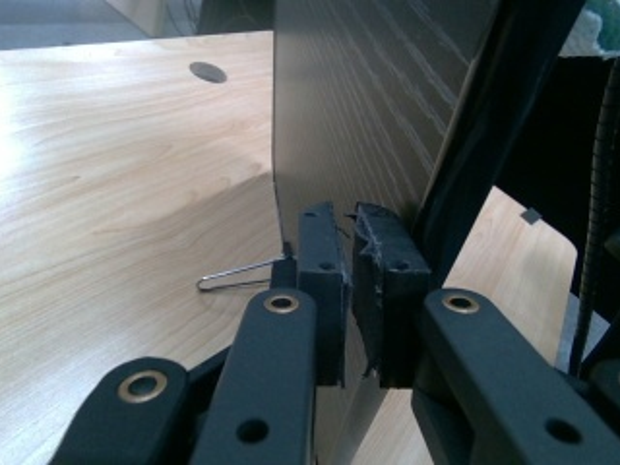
The distance from the camera to the surface at (20,326) is 0.241 metres.
The surface at (487,309) has a depth from the camera of 0.073 metres.
From where the picture was taken, the surface at (514,90) is about 0.069 metres away.
The estimated depth of the surface at (90,204) from the camera is 0.321 metres.
From the viewpoint of this photo, the surface at (233,312) is 0.306 metres away.
